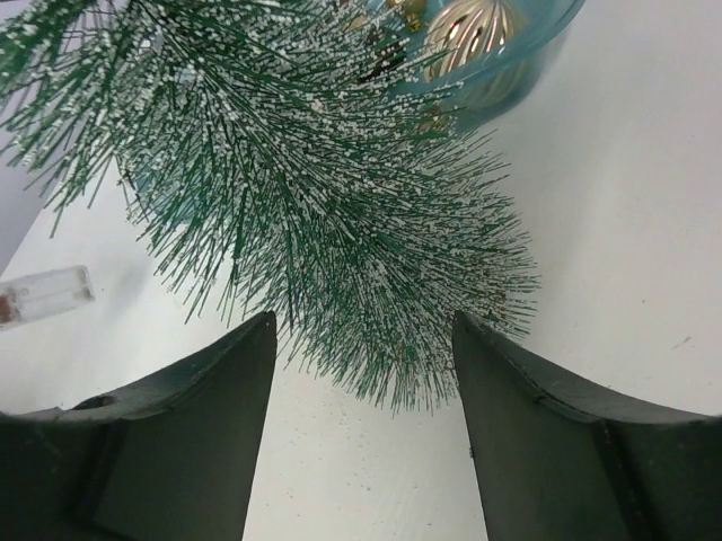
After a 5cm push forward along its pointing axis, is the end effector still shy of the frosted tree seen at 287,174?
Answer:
no
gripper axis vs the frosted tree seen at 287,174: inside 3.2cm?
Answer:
no
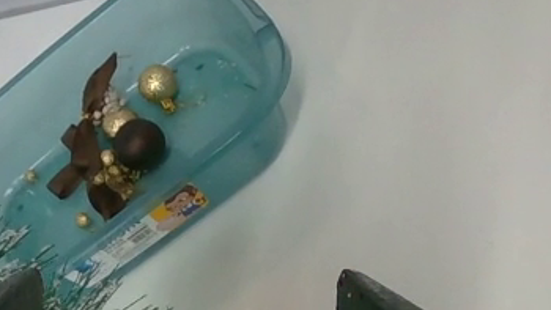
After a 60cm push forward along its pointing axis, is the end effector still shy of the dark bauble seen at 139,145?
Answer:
no
